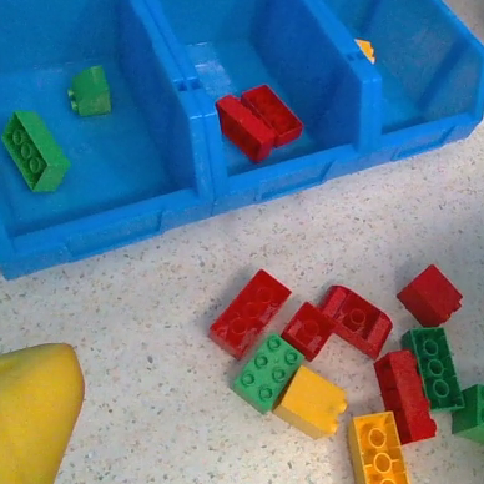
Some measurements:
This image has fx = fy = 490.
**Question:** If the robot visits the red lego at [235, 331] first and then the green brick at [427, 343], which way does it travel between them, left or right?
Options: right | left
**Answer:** right

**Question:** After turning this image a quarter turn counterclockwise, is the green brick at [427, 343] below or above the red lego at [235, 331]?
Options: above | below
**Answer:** above

